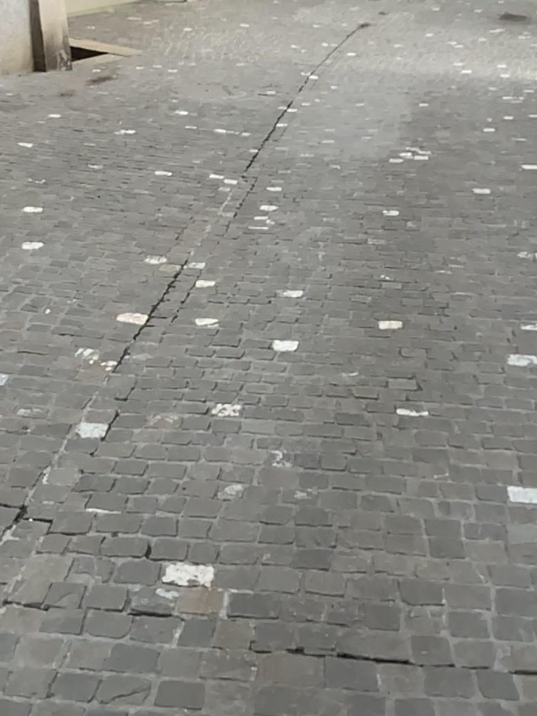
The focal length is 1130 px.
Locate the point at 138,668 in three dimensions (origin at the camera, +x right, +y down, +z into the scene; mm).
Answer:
(-275, 648, 2482)

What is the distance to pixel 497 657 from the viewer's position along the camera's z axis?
8.37 ft

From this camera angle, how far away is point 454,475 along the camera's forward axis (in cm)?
335

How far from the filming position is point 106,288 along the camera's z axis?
4.72 meters

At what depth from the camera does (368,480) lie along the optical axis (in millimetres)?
3302

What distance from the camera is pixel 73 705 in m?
2.37

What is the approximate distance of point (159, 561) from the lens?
287cm

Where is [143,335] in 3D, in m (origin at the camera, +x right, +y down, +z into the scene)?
(-0.47, -0.08, 4.28)

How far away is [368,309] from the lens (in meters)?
4.67

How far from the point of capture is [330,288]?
4.88m

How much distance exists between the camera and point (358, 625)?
2.64m
